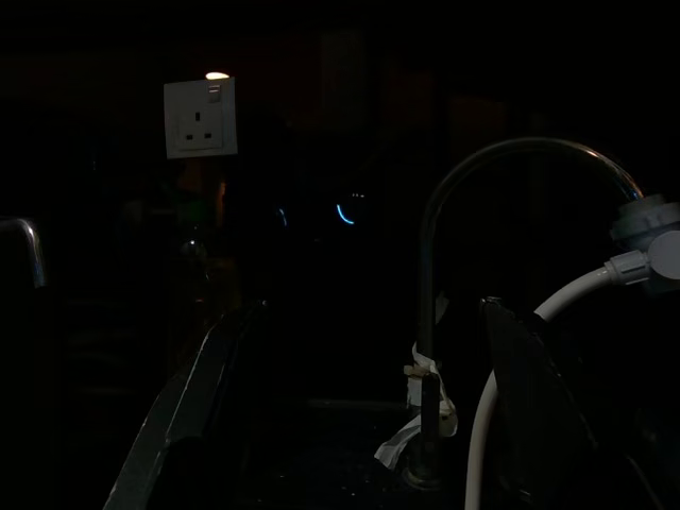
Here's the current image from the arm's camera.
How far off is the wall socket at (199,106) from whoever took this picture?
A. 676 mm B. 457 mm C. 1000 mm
B
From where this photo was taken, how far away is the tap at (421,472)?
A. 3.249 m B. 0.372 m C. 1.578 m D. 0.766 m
B
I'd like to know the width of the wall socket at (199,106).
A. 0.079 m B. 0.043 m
A
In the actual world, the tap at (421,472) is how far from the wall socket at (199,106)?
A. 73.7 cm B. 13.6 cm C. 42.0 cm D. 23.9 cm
C
